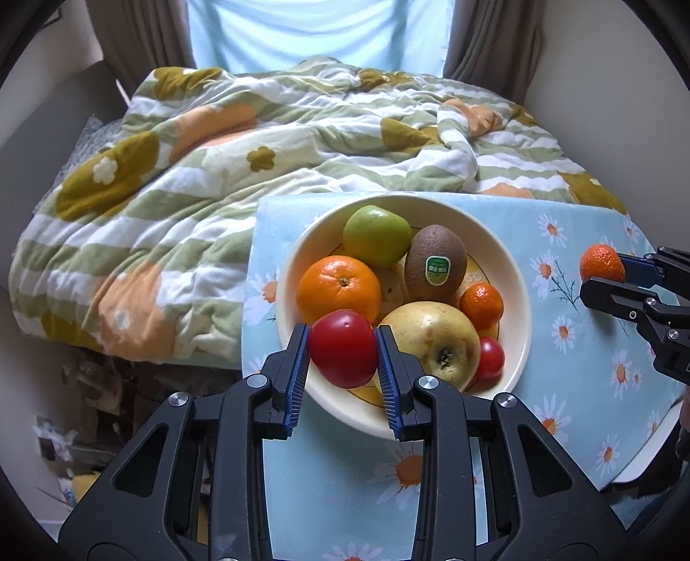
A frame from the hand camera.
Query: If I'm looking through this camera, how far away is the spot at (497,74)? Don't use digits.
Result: ninety-six centimetres
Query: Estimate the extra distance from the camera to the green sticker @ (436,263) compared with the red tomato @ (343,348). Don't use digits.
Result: eight centimetres
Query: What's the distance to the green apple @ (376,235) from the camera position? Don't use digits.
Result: nineteen centimetres
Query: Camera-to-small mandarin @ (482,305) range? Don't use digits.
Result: seventeen centimetres
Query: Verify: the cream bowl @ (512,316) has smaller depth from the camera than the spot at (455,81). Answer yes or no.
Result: yes
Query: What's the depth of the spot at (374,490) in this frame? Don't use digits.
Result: fourteen centimetres
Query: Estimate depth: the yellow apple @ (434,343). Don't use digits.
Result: thirteen centimetres
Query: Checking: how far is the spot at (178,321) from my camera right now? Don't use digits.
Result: forty centimetres
